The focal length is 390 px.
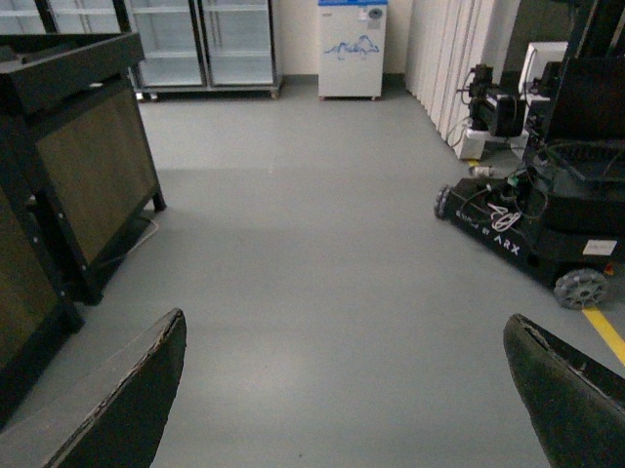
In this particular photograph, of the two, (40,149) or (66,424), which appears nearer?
(66,424)

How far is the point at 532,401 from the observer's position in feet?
0.289

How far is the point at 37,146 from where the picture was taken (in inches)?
37.76

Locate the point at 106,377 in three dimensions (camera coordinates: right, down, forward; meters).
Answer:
(-0.039, 0.026, 0.073)

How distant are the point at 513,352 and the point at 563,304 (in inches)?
49.84

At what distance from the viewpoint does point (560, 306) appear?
3.777 feet

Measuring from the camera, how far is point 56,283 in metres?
1.016

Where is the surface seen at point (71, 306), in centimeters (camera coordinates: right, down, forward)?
(-67.6, 19.1, 108.1)

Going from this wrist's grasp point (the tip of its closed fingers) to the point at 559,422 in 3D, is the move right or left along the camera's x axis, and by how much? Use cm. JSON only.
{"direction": "right", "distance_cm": 4.4}

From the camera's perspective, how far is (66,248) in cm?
105.4

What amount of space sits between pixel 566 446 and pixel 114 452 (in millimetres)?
89

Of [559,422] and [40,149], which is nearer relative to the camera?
[559,422]

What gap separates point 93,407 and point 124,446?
13 millimetres

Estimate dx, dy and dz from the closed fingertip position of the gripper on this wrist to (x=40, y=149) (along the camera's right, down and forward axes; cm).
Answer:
(-69.1, -24.7, 86.6)

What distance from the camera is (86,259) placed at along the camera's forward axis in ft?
3.710

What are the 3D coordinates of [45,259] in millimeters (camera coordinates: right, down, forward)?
(-680, 54, 980)

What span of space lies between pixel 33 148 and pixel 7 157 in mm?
77

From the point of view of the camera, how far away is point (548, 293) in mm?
1193

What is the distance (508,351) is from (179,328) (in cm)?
8.4

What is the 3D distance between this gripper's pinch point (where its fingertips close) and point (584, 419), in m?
0.053

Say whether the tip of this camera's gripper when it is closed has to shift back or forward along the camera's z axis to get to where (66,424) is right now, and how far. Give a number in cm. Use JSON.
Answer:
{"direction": "back", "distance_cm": 3.8}

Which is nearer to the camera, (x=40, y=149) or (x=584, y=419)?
(x=584, y=419)

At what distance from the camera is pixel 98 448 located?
0.066 metres

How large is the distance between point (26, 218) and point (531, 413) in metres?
1.117

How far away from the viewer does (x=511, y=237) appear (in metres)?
1.284
